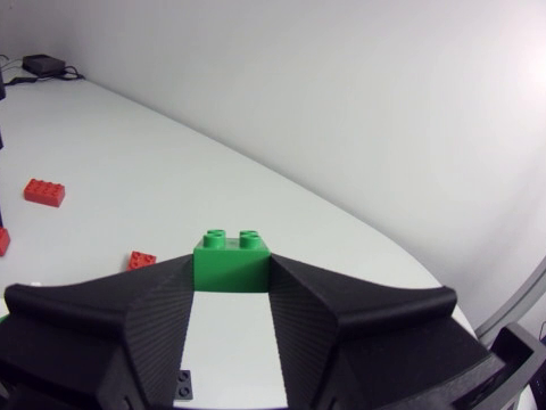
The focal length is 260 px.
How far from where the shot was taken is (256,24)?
0.508 m

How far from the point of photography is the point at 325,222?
1.858 ft

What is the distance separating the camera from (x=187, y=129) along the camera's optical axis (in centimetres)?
65.5

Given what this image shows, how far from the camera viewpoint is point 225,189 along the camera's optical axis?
503mm

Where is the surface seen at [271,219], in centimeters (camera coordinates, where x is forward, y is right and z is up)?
(48.9, -0.3, -2.7)

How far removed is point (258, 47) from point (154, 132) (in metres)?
0.332

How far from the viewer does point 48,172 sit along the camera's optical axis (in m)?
0.313

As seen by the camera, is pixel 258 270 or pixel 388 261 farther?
pixel 388 261

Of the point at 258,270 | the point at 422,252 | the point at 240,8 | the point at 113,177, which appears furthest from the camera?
the point at 422,252

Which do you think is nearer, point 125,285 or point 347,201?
point 125,285

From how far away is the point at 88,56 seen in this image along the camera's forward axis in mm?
648

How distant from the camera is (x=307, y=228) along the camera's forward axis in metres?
0.518

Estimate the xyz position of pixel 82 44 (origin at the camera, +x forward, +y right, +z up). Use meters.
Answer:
(0.629, -0.688, 0.600)

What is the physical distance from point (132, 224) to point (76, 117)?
39.7 centimetres

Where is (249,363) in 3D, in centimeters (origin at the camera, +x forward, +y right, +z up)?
(25.1, -2.0, -17.8)

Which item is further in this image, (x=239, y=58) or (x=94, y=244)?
(x=239, y=58)

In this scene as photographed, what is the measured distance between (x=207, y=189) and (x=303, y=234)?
0.659 feet

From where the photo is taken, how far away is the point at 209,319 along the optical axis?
0.275 m

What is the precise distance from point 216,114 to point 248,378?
609 mm

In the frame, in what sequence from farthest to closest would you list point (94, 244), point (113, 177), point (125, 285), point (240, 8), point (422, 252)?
point (422, 252) > point (240, 8) > point (113, 177) > point (94, 244) > point (125, 285)

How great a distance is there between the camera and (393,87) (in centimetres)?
50.0

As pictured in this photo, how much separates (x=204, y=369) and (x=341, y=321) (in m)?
0.250

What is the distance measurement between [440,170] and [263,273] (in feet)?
2.047
